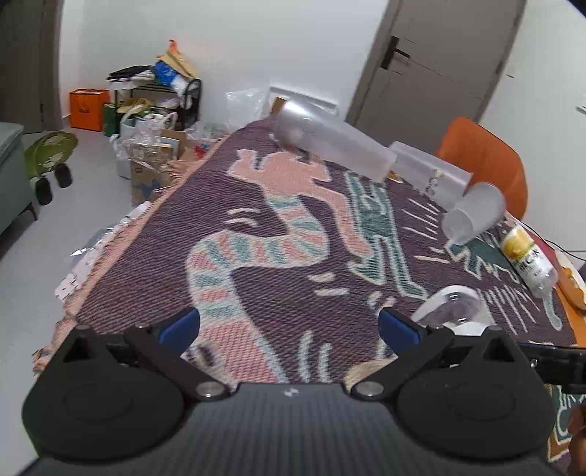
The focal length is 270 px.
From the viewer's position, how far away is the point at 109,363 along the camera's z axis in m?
0.060

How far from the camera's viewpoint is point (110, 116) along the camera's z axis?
1.480 metres

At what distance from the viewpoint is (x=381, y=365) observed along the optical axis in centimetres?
18.3

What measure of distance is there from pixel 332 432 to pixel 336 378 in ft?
0.447

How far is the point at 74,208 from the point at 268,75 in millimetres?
1364

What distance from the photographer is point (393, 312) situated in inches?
5.06

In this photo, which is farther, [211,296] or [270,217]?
[270,217]

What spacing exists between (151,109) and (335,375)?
177.1 centimetres

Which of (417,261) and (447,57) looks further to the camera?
(447,57)

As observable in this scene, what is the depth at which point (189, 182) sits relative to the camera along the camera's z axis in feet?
0.927

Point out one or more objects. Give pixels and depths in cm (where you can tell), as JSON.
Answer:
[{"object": "yellow-labelled bottle", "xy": [527, 259]}, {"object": "orange chair", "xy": [483, 157], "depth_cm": 74.1}]

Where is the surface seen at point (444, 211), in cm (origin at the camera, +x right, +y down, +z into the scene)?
(25.6, -5.5, 40.2)

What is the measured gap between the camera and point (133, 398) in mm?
49

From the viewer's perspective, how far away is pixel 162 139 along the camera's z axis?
104.3 cm

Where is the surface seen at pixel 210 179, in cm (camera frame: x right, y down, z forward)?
(-8.9, -7.2, 28.9)

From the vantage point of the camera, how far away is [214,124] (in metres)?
1.573

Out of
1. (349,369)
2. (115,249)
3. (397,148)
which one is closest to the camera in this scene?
(349,369)

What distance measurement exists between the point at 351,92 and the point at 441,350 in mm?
1727
